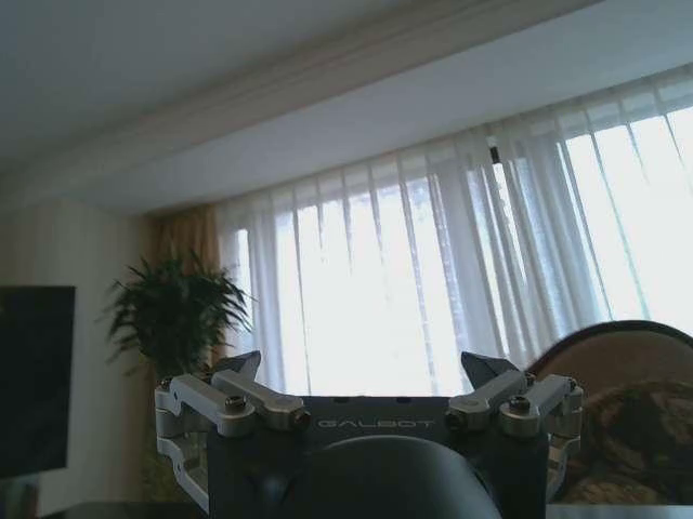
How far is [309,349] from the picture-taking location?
2.638 meters

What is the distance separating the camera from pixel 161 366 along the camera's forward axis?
212.6cm

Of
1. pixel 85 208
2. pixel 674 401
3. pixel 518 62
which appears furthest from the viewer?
pixel 85 208

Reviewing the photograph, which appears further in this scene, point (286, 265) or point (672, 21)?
point (286, 265)

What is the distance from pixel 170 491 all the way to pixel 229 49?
214.6cm

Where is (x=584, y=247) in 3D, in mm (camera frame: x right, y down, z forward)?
(1266, -78, 2201)

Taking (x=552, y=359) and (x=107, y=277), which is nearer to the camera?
(x=552, y=359)

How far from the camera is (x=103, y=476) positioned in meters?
2.490

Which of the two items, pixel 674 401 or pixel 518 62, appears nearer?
pixel 674 401

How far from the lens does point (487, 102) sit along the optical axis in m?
2.131

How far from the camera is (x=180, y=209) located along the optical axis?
118.66 inches

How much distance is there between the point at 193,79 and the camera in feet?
6.755

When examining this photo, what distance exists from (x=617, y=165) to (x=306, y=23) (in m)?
1.738

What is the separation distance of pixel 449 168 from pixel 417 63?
0.873m

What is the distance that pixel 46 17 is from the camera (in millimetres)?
1627

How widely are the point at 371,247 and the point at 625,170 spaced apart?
1421 millimetres

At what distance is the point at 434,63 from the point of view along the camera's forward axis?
1.778m

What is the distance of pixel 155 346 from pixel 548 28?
88.98 inches

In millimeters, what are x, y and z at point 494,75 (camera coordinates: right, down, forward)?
(691, -848, 1909)

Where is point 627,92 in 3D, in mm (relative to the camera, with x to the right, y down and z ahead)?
(1540, -916, 2265)

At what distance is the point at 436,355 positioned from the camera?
2345 mm

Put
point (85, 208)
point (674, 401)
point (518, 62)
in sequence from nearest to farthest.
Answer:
point (674, 401), point (518, 62), point (85, 208)

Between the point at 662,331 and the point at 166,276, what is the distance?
2111mm
